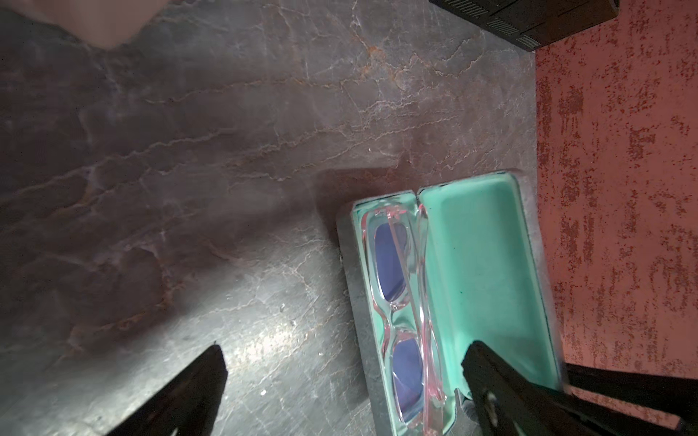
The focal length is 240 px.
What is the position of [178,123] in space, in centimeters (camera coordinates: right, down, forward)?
(-7.6, -3.9, 11.0)

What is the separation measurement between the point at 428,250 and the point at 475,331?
6.0cm

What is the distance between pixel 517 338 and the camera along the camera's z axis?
0.148 meters

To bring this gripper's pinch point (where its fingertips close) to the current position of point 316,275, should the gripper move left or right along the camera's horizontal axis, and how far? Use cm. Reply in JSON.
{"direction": "left", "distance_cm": 1.9}

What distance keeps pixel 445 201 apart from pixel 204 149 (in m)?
0.148

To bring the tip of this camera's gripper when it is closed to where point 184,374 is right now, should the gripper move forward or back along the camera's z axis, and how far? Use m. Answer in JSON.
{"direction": "back", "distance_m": 0.018}

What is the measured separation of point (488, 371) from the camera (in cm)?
8.1

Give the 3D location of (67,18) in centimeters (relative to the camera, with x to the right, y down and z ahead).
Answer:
(-10.2, -6.8, 8.9)

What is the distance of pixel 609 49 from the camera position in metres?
0.365

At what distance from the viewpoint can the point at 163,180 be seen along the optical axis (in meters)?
0.108

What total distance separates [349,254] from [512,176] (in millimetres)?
99

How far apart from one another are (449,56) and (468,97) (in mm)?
48

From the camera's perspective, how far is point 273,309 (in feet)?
0.462

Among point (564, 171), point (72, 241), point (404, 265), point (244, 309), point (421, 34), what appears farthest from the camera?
point (564, 171)

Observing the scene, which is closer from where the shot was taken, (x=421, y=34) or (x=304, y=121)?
(x=304, y=121)

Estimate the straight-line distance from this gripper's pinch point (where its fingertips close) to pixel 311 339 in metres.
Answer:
0.069

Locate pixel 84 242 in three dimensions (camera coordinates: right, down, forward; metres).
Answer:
(-0.101, 0.010, 0.094)

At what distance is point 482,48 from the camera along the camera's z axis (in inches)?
10.94

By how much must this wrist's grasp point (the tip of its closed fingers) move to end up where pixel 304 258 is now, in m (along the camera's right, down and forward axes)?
(-0.026, -0.026, 0.056)

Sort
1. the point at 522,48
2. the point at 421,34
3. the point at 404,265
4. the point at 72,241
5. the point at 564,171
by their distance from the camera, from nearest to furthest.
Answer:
the point at 72,241 < the point at 404,265 < the point at 421,34 < the point at 522,48 < the point at 564,171

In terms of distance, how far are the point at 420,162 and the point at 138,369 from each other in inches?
8.65

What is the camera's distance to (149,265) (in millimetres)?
106

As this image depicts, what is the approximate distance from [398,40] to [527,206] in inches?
5.96

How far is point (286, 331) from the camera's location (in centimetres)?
14.6

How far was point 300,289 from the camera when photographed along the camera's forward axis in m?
0.151

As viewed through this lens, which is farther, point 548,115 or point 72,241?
point 548,115

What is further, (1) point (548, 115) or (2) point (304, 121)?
(1) point (548, 115)
